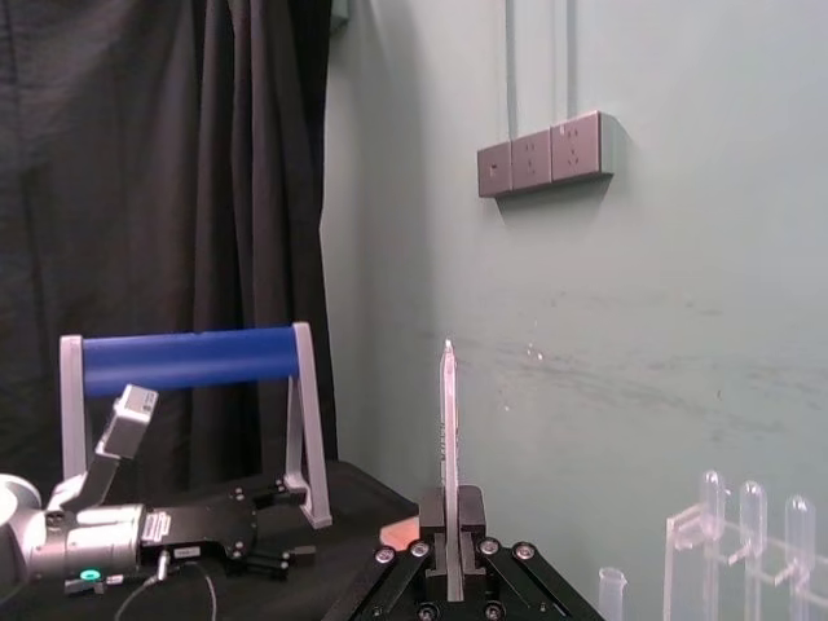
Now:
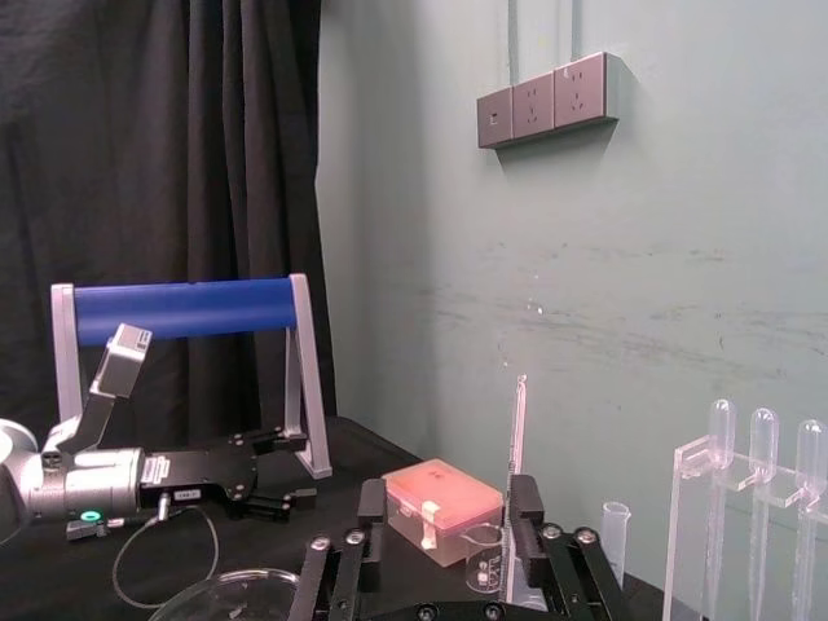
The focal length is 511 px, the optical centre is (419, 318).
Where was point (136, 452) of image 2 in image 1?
[138, 509]
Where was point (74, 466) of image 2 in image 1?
[76, 524]
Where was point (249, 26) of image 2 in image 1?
[259, 81]
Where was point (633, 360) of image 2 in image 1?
[632, 409]
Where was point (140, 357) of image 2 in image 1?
[146, 419]
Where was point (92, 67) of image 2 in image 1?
[108, 117]
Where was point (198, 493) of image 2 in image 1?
[198, 550]
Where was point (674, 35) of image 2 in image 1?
[665, 98]
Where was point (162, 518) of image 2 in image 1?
[161, 577]
